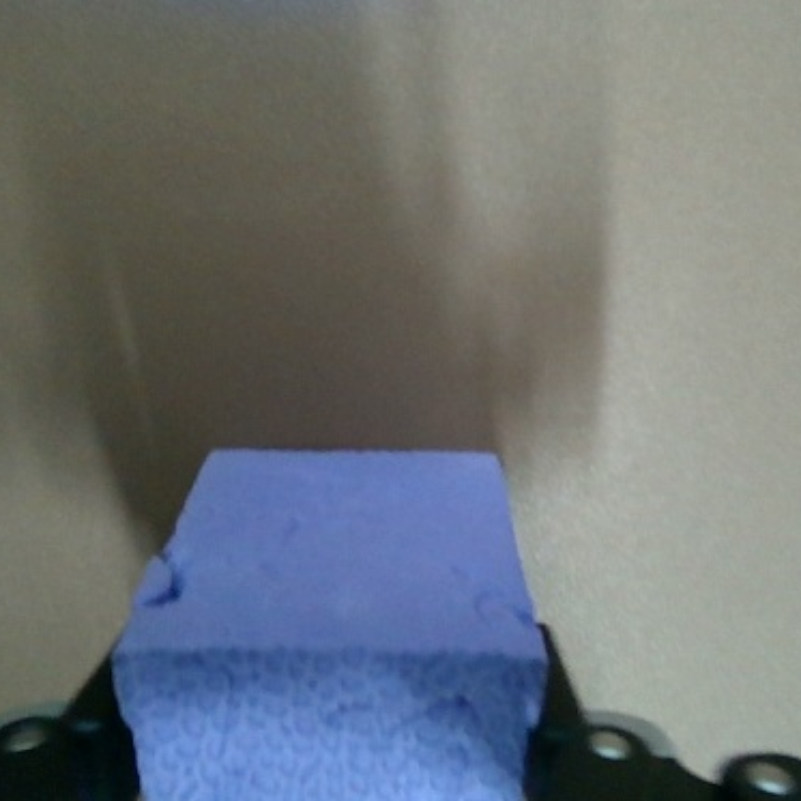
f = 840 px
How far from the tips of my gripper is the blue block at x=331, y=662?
The distance separating the blue block at x=331, y=662 from the fingertips is 57 millimeters.
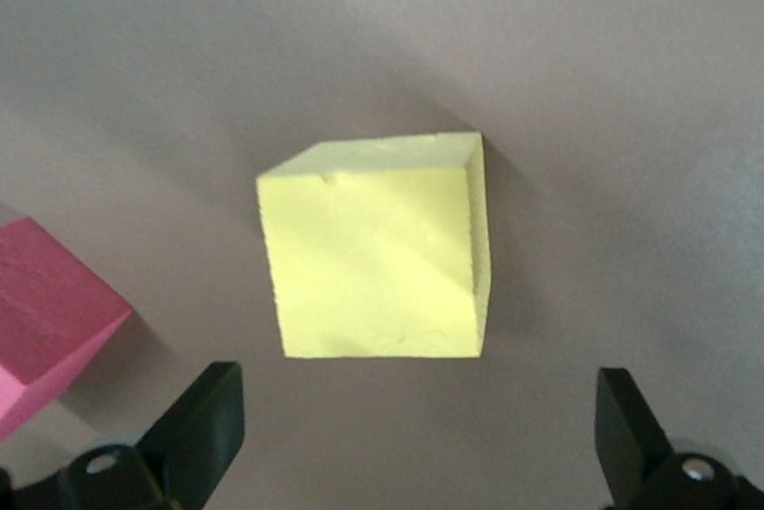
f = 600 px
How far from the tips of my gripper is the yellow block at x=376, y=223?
The distance separating the yellow block at x=376, y=223 from the fingertips is 51 millimeters.
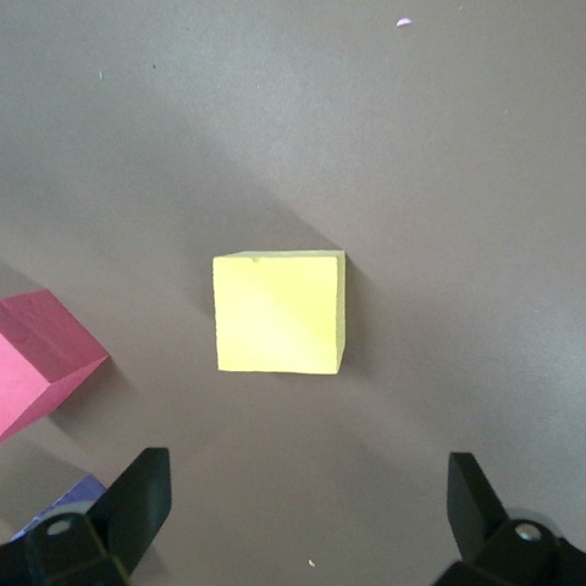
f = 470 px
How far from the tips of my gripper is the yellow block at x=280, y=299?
The distance separating the yellow block at x=280, y=299 from the fingertips is 97 millimeters.
